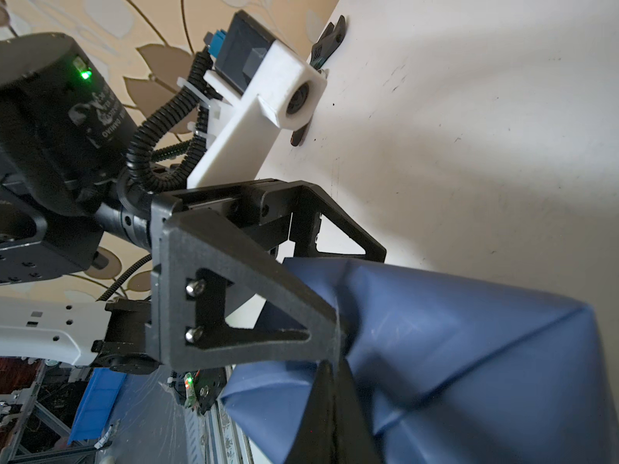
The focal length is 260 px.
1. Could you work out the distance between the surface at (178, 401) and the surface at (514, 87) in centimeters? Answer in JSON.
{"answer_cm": 62.2}
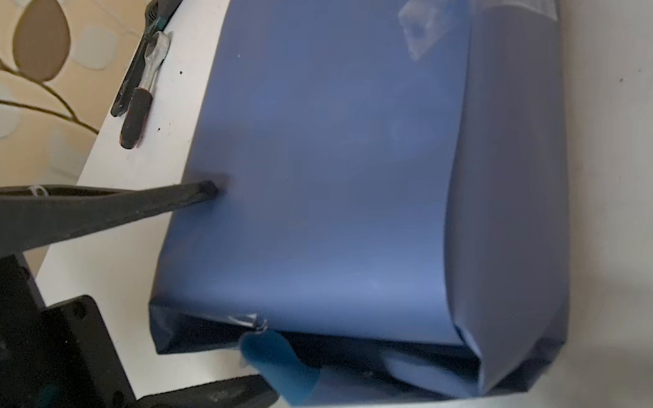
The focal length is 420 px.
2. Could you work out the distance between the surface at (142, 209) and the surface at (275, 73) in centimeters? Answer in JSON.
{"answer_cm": 6.6}
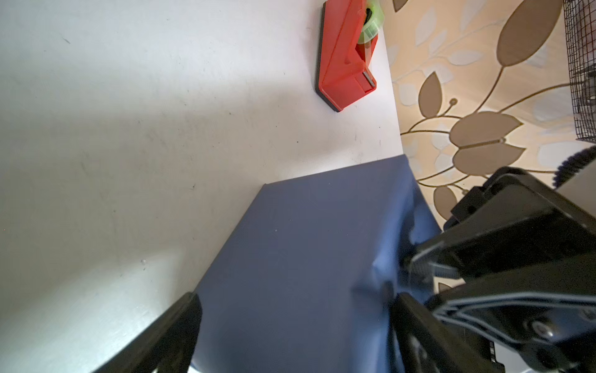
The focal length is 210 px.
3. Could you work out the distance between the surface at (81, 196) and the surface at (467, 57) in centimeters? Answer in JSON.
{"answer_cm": 74.5}
